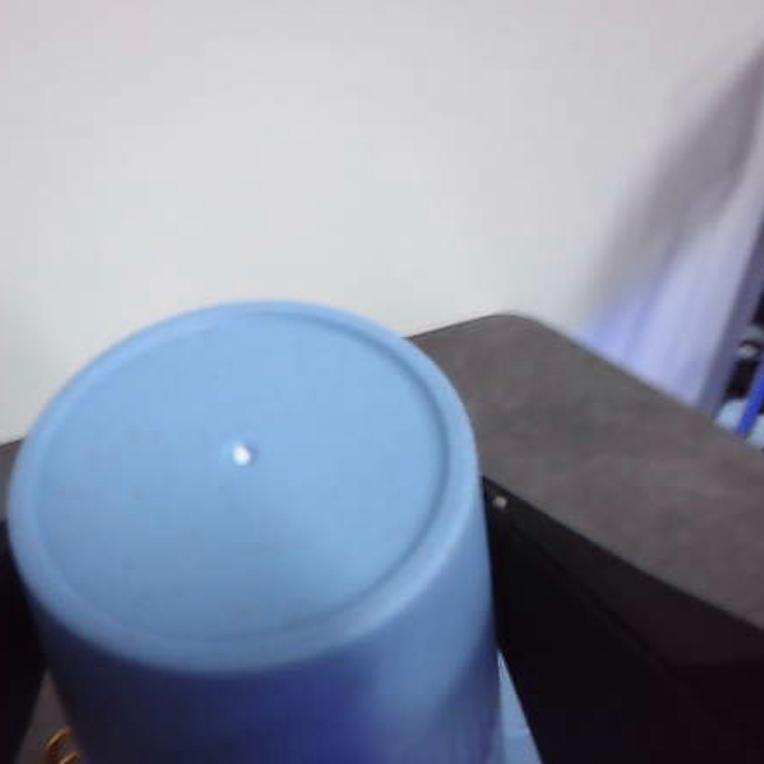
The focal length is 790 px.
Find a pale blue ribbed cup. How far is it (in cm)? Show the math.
Location: (247, 521)
Endpoints: (11, 533), (483, 533)
Apparent size = 483 − 11 = 472 px
Actual size ≈ 5.4 cm
Distance = focal length × actual size ÷ apparent size = 790 × 5.4 ÷ 472 = 9.0 cm
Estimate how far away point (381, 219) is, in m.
0.890
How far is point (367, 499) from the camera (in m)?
0.087
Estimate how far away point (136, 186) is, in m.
0.714
